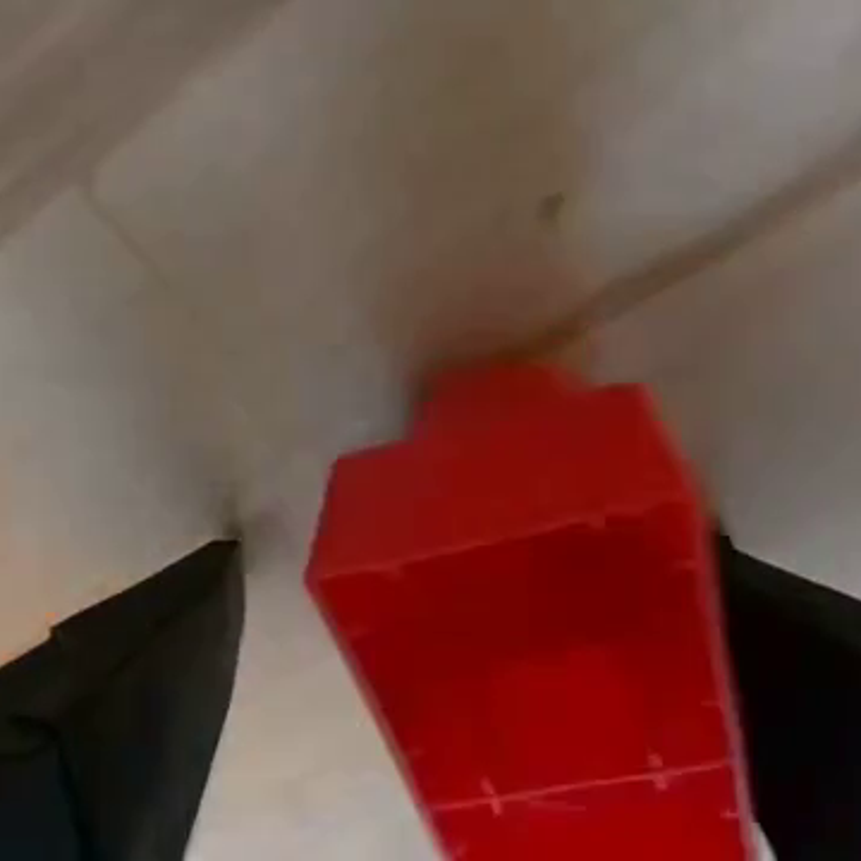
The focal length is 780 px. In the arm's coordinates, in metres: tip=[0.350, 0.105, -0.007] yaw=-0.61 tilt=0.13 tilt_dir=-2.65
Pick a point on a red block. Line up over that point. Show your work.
Red block: pixel (510, 577)
Where the gripper would land: (453, 564)
Gap right in the image ≈ 0.004 m
Gap up in the image ≈ 0.024 m
Image right, in the arm's axes = (cos(yaw), sin(yaw)) = (cos(-0.61), sin(-0.61)) = (0.820, -0.573)
Image up, in the arm's axes = (-sin(yaw), cos(yaw)) = (0.573, 0.820)
Move = gap right × image right + gap up × image up = 0.004 × (0.820, -0.573) + 0.024 × (0.573, 0.820) = (0.017, 0.017) m
Target = tip + move = (0.350, 0.105) + (0.017, 0.017) = (0.367, 0.122) m
Distance to move = √(0.017² + 0.017²) = 0.024 m
Lined up before the move (within 0.02 m)? 0.024 ≥ 0.02, so no
